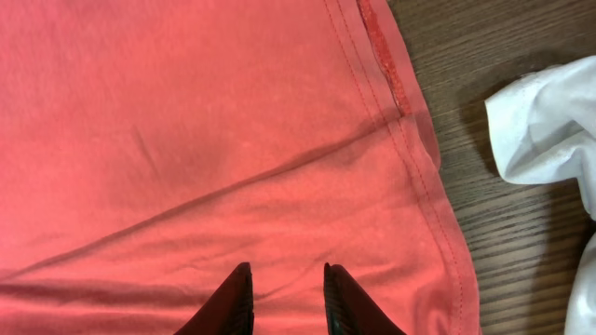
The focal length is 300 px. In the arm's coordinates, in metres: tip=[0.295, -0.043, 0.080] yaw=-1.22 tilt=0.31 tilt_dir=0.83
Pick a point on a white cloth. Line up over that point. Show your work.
White cloth: pixel (541, 110)
Where the gripper would land: (317, 201)
Offset right in the image ≈ 0.111 m
Offset up in the image ≈ 0.054 m
Image right, in the arm's axes = (cos(yaw), sin(yaw)) = (cos(-1.22), sin(-1.22)) = (0.344, -0.939)
Image up, in the arm's axes = (-sin(yaw), cos(yaw)) = (0.939, 0.344)
Move = offset right × image right + offset up × image up = 0.111 × (0.344, -0.939) + 0.054 × (0.939, 0.344) = (0.089, -0.086) m
New position = tip + move = (0.295, -0.043) + (0.089, -0.086) = (0.384, -0.129) m
Distance to move = √(0.089² + (-0.086)²) = 0.124 m
Already lined up (within 0.02 m)? 0.124 ≥ 0.02, so no
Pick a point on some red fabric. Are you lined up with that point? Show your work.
Red fabric: pixel (218, 142)
Where the gripper would land: (317, 201)
Offset right in the image ≈ -0.062 m
Offset up in the image ≈ 0.034 m
Image right, in the arm's axes = (cos(yaw), sin(yaw)) = (cos(-1.22), sin(-1.22)) = (0.344, -0.939)
Image up, in the arm's axes = (-sin(yaw), cos(yaw)) = (0.939, 0.344)
Move = offset right × image right + offset up × image up = -0.062 × (0.344, -0.939) + 0.034 × (0.939, 0.344) = (0.011, 0.070) m
New position = tip + move = (0.295, -0.043) + (0.011, 0.070) = (0.306, 0.027) m
Distance to move = √(0.011² + 0.070²) = 0.071 m
Lined up (within 0.02 m)? 0.071 ≥ 0.02, so no
